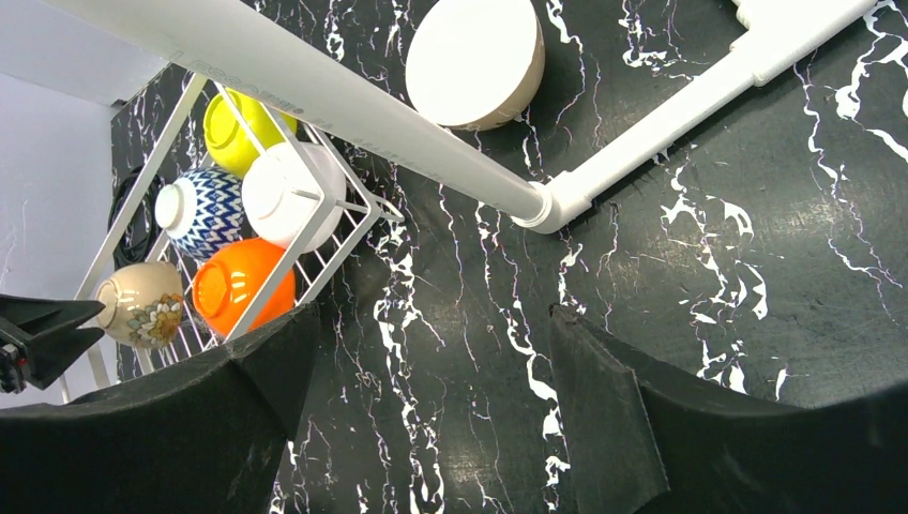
Q: Out of the white bowl at (478, 48) and the orange bowl at (231, 277), which is closer to the end effector?
A: the white bowl
Q: depth from camera for the rack at (367, 209)
A: 40.6 cm
Q: What's the horizontal offset of the rack at (367, 209) from the tool tip in this view?
A: 6.5 cm to the left
